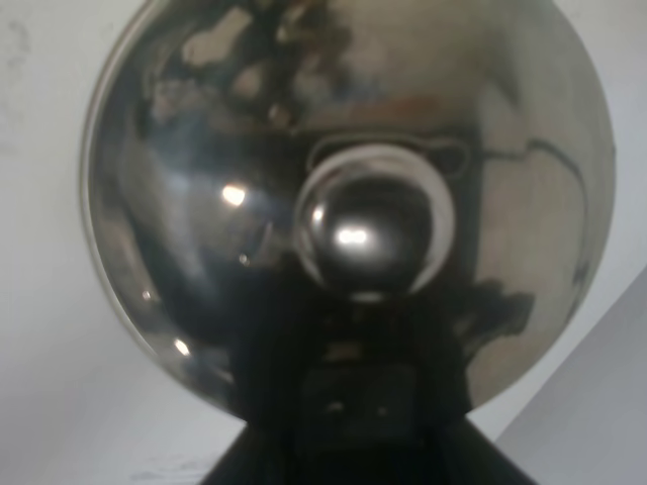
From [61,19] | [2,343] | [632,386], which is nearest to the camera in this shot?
[61,19]

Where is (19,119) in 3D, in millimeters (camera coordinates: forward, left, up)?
(203, 100, 40)

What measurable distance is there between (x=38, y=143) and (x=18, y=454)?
0.676ft

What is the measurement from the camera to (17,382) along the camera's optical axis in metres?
0.295

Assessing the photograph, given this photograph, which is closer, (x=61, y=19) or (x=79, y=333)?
(x=61, y=19)

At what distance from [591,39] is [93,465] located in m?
0.363

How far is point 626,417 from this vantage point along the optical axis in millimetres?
482

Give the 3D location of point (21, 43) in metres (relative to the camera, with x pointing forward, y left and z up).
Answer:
(0.186, 0.091, 0.060)

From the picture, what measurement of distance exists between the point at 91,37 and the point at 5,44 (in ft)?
0.080

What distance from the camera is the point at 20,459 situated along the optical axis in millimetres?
342

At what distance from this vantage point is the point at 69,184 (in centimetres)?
22.8

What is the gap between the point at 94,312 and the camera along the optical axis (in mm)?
283

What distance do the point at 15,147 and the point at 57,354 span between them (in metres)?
0.121

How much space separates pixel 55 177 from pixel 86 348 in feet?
0.350

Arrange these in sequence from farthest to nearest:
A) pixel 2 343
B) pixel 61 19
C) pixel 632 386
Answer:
pixel 632 386
pixel 2 343
pixel 61 19

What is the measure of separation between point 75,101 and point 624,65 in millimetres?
265

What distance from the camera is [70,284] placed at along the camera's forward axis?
26.5 cm

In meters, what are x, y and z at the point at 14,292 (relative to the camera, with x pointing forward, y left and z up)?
(0.255, 0.127, -0.020)

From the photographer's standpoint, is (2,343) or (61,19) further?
(2,343)

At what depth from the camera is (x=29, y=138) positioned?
209 mm

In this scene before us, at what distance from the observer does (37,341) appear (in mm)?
281

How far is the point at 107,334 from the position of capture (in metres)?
0.298

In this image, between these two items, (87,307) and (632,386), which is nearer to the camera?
(87,307)
